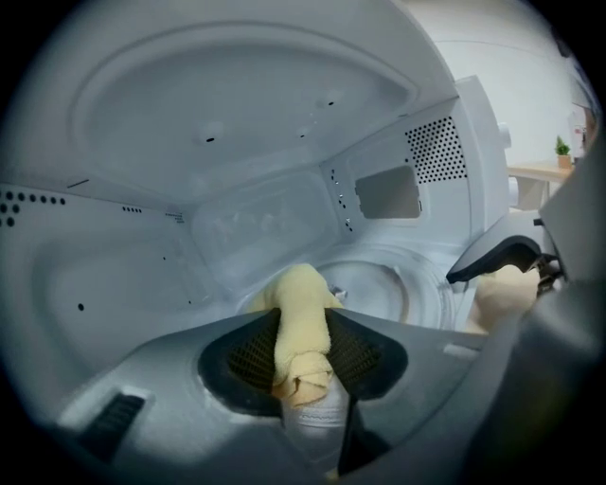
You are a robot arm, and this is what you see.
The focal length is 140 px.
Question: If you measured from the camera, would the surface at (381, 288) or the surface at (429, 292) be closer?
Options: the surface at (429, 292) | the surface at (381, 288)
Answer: the surface at (429, 292)

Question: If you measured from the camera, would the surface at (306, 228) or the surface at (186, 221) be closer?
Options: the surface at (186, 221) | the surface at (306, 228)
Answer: the surface at (186, 221)

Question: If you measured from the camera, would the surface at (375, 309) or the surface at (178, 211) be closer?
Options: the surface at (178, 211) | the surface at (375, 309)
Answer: the surface at (375, 309)

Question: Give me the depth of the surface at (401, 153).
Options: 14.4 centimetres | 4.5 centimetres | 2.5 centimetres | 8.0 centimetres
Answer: 14.4 centimetres

